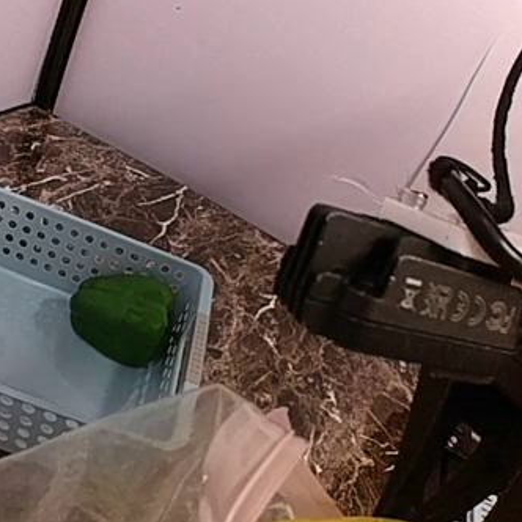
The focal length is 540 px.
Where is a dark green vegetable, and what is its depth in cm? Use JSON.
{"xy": [121, 313], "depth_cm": 44.1}
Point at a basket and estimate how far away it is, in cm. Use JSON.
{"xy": [7, 335], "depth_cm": 44.7}
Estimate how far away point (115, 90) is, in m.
0.841
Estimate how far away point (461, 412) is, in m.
0.160
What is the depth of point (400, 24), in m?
0.635
